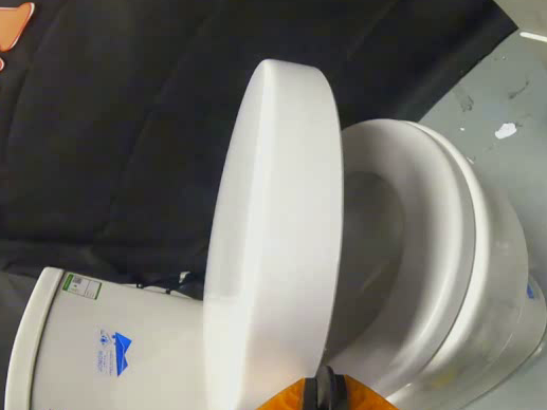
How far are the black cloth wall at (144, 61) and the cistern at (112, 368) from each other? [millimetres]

around 805mm

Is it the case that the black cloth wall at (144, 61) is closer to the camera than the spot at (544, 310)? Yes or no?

no

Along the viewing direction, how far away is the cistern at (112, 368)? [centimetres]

around 43.7cm

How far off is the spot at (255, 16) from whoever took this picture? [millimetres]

around 774mm

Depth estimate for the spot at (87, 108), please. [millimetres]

around 846mm

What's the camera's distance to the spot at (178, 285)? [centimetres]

around 139.9cm

